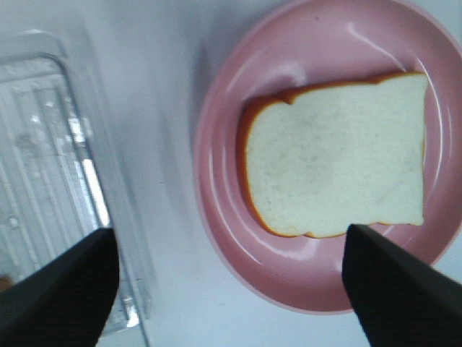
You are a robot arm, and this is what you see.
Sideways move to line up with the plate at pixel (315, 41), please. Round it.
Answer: Right: 6 cm
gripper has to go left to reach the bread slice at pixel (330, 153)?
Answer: No
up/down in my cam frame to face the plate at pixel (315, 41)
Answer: Up
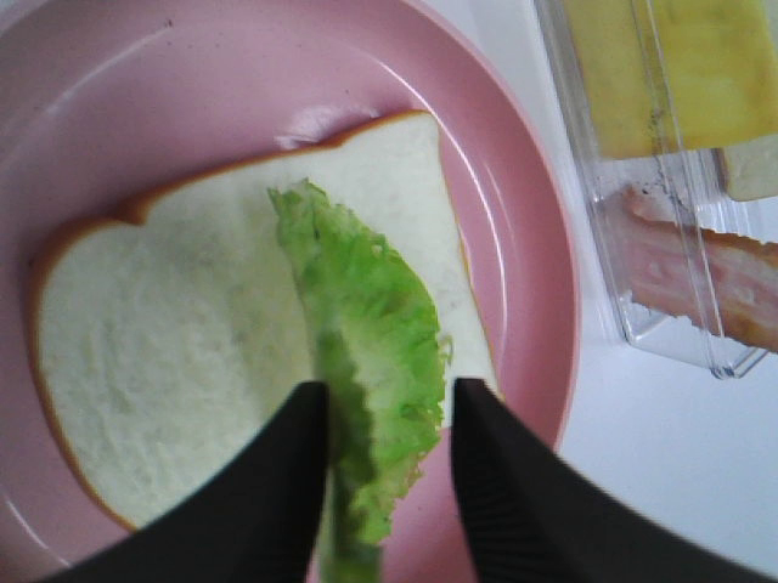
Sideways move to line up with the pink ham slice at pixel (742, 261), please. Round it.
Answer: Right: 13 cm
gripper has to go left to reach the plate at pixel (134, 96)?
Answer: Yes
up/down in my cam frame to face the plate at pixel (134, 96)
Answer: Up
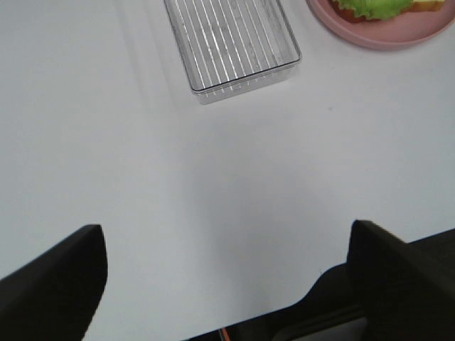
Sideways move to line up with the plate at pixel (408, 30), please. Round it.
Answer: Right: 24 cm
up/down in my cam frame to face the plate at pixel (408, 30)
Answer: Up
